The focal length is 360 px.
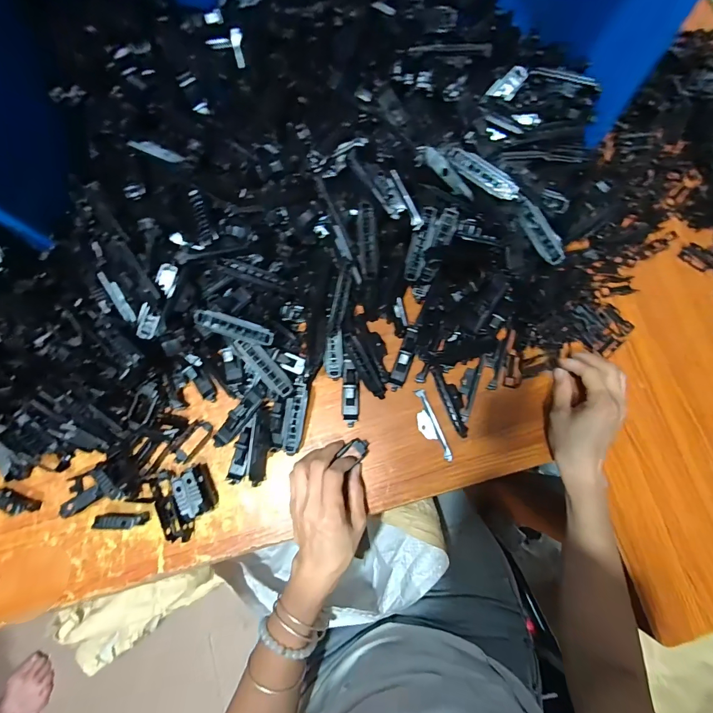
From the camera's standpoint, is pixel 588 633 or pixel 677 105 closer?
pixel 588 633

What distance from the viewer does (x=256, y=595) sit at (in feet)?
1.456

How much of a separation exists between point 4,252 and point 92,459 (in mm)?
211

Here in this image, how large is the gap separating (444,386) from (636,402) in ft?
0.711

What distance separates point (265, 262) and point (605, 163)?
16.67 inches

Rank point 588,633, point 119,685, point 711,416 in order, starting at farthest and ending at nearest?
1. point 119,685
2. point 711,416
3. point 588,633

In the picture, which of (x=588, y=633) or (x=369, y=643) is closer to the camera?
(x=588, y=633)

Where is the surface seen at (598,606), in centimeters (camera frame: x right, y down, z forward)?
(23.5, 24.2, 32.1)

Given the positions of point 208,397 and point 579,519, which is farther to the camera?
point 208,397

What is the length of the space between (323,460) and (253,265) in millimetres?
206

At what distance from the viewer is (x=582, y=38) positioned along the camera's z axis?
0.394m

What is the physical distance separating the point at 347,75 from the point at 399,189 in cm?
12.9

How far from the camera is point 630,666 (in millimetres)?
298

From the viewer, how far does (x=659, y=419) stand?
378 mm

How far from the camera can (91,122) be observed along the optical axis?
1.453ft

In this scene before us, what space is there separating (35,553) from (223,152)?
459mm

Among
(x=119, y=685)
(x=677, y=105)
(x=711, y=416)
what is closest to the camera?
(x=711, y=416)

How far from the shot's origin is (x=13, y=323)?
358 mm

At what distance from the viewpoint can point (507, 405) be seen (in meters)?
0.391

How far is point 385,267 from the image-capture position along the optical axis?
40.3 cm

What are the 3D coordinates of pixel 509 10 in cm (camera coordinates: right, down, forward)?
(19.4, -43.0, 47.5)

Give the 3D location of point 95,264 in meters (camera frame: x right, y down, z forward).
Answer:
(-0.243, -0.084, 0.365)

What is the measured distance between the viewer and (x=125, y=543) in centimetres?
38.2
